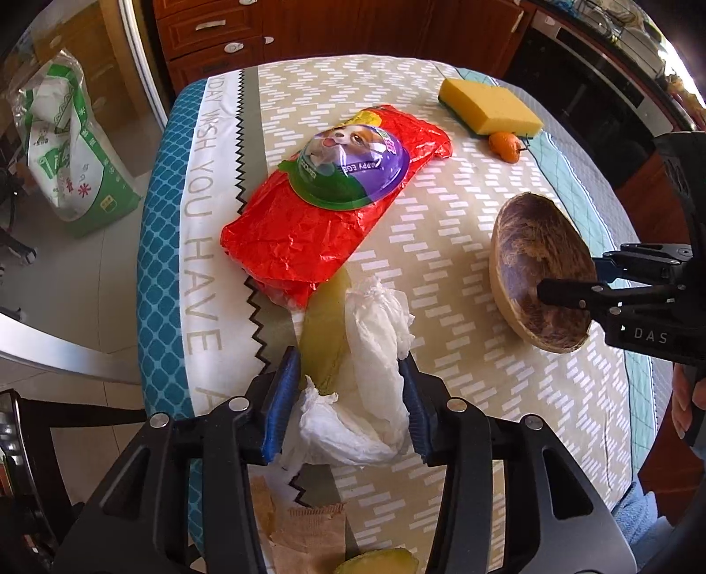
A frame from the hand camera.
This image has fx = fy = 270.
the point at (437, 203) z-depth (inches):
6.9
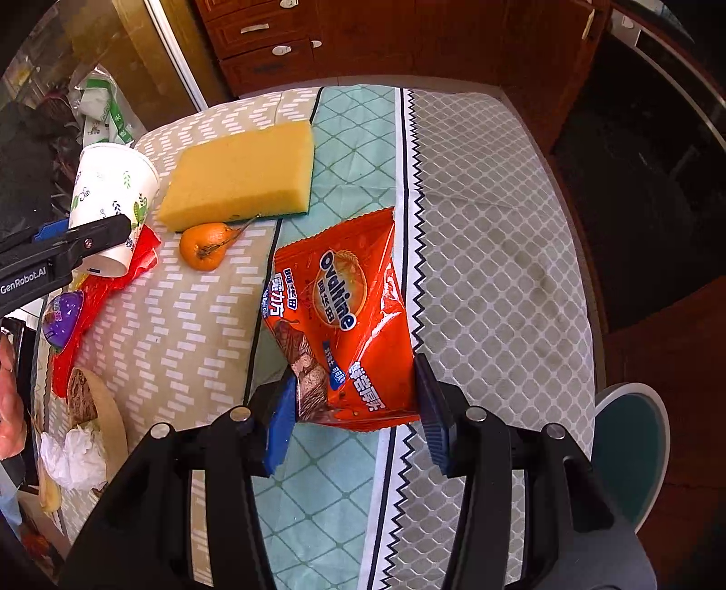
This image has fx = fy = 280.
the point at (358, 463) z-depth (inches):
5.0
